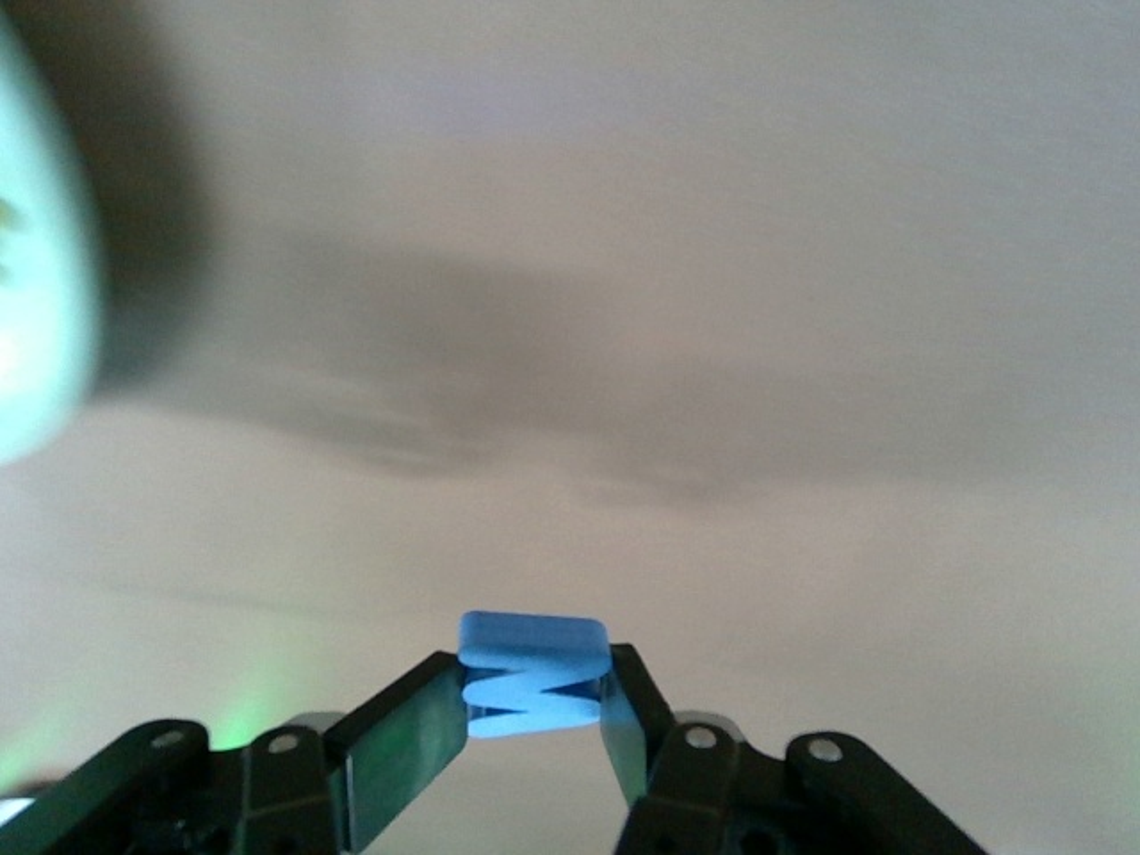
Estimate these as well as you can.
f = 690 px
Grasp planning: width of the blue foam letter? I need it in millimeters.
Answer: 28
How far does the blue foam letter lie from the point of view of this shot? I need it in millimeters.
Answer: 140
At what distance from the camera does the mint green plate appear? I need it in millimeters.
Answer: 159
